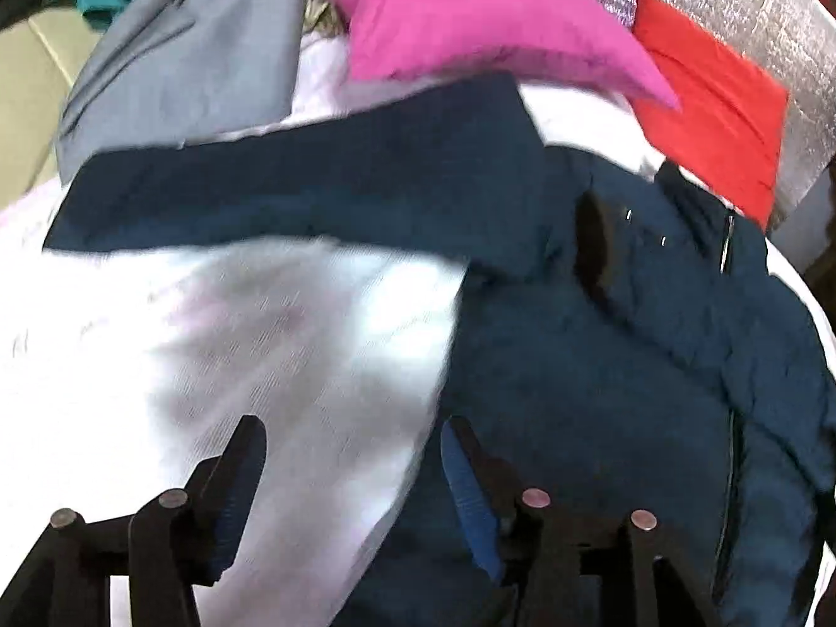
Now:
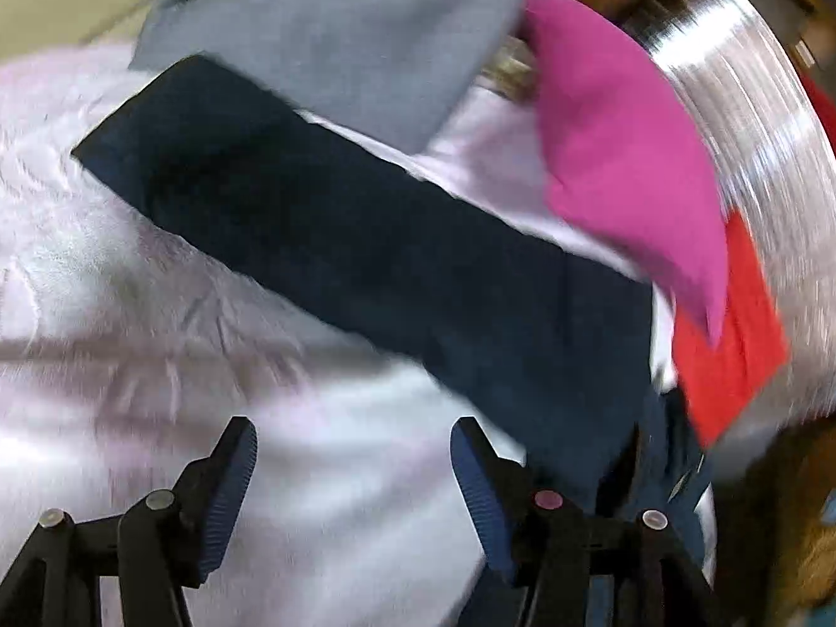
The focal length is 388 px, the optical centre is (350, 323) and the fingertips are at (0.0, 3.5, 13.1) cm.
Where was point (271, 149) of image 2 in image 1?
[148, 177]
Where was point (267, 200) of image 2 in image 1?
[160, 201]
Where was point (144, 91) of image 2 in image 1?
[70, 193]
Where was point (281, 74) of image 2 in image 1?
[150, 131]
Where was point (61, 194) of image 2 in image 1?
[46, 271]
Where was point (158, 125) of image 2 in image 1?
[81, 204]
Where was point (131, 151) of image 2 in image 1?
[74, 226]
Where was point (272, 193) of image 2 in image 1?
[160, 196]
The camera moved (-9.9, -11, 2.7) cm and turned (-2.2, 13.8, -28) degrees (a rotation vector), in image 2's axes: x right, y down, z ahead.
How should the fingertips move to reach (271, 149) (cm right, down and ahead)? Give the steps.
Same point in image 1: (148, 177)
Lens distortion: too large to triangulate
Estimated depth ≈ 19.8 cm
Right of the camera ≈ -4.4 cm
Down from the camera ≈ -9.7 cm
From the fingertips = (right, down, depth) - fingertips = (-4.4, -9.7, 19.8) - (0.0, 3.5, 13.1) = (-4.4, -13.2, 6.7) cm
Between the fingers? no
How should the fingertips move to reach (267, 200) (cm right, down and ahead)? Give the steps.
Same point in image 1: (160, 201)
Lens distortion: too large to triangulate
Estimated depth ≈ 18.3 cm
Right of the camera ≈ -4.2 cm
Down from the camera ≈ -6.1 cm
From the fingertips = (right, down, depth) - fingertips = (-4.2, -6.1, 18.3) - (0.0, 3.5, 13.1) = (-4.2, -9.6, 5.2) cm
Between the fingers? no
